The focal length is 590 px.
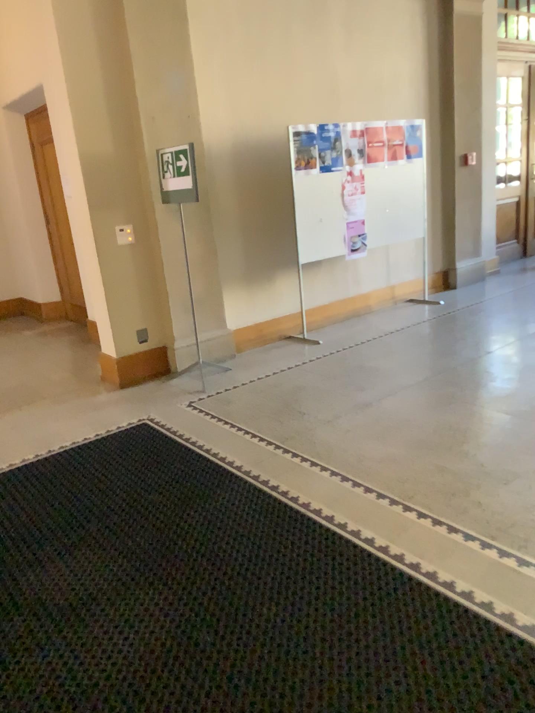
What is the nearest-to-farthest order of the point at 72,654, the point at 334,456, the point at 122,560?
the point at 72,654 < the point at 122,560 < the point at 334,456

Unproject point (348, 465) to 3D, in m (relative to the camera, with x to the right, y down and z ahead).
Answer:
(0.44, 0.63, 3.20)

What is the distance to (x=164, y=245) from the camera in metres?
4.79

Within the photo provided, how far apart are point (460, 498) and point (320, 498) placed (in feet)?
2.14

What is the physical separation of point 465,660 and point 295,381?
2.79 meters

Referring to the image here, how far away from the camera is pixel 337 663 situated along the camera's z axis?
75.7 inches

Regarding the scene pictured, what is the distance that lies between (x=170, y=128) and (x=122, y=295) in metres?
1.37

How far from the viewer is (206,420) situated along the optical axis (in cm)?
400

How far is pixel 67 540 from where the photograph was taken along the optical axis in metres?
2.76

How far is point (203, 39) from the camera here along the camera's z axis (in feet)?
15.7

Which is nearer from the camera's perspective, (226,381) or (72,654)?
(72,654)

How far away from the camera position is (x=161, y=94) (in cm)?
455

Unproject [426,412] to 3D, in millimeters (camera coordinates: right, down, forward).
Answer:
(1016, 404, 3758)

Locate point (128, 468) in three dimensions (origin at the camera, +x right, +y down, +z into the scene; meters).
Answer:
(-0.80, 0.69, 3.43)

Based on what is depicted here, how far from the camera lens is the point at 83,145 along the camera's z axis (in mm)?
4391

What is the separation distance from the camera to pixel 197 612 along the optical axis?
2215 millimetres

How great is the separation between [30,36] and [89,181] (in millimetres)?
1286

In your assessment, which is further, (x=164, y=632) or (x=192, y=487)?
(x=192, y=487)

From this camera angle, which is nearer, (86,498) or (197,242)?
(86,498)

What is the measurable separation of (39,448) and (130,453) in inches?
25.9

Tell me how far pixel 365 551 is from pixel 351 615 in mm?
374

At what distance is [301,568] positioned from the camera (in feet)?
7.91

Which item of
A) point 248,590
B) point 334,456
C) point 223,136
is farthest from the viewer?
point 223,136
